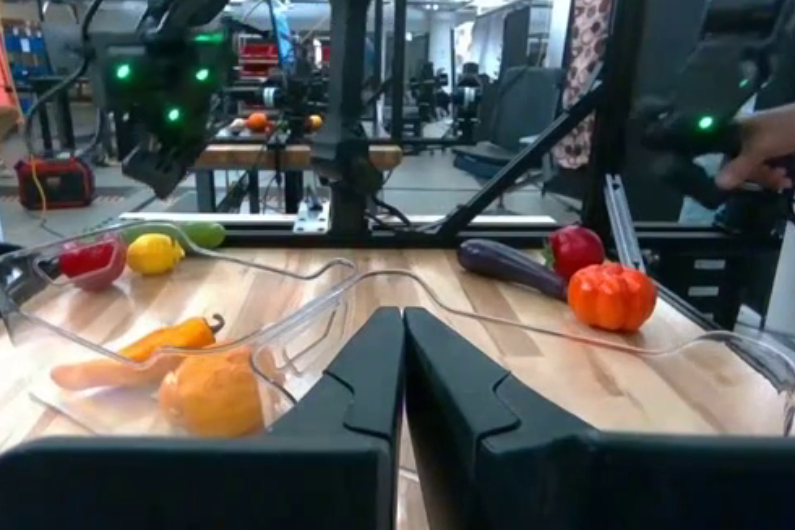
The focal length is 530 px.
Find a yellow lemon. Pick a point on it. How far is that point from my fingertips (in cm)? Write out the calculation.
Where the fingertips would meet: pixel (407, 334), depth ≈ 11.0 cm
Yellow lemon: pixel (154, 252), depth ≈ 63.2 cm
Ahead = object depth − fingertip depth = 63.2 − 11.0 = 52.2 cm
Right of the fingertips ≈ -25.6 cm
Down from the fingertips ≈ -0.8 cm
Straight-line distance = √(ahead² + right² + down²) = √(52.2² + (-25.6)² + (-0.8)²) = 58.1 cm
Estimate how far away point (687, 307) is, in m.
0.580
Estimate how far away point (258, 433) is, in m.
0.341
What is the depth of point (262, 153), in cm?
174.4
